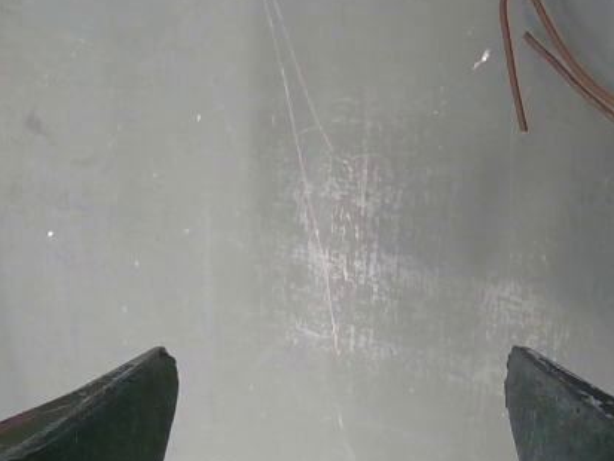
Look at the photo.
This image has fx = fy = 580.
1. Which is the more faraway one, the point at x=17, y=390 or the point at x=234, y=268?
the point at x=17, y=390
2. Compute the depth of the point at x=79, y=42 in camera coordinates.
roughly 27.4 centimetres
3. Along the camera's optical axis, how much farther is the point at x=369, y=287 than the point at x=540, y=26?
roughly 4.7 centimetres
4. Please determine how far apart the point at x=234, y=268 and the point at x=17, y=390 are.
roughly 20.5 centimetres
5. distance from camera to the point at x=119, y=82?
roughly 26.6 centimetres
